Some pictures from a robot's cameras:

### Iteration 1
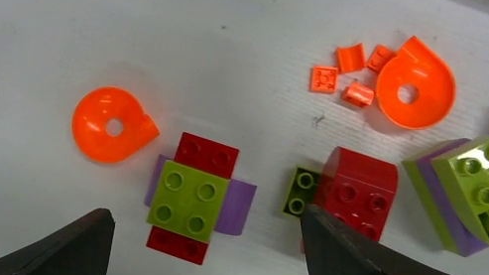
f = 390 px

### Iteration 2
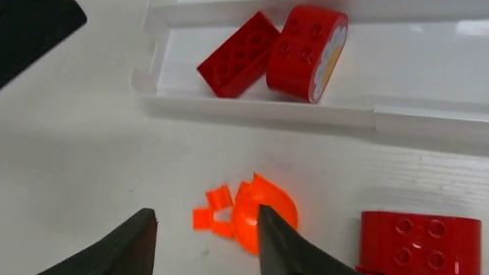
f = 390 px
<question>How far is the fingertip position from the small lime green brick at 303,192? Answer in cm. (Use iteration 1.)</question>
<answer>approx 10.6 centimetres</answer>

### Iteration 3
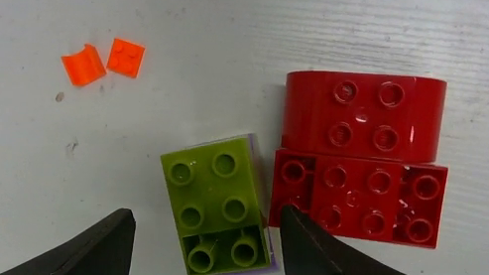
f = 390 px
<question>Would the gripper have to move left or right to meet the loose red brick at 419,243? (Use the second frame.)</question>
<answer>I'd say right.</answer>

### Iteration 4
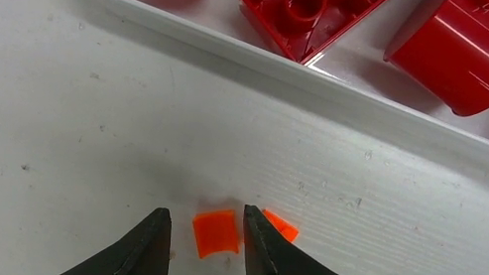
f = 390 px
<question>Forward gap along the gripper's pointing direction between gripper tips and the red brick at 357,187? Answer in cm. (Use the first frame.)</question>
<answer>I'd say 3.8 centimetres.</answer>
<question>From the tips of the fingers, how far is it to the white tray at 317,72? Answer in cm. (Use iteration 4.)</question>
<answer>6.7 centimetres in a straight line.</answer>
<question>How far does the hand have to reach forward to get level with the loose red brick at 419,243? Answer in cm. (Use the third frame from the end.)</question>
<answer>That'd be 1.9 centimetres.</answer>
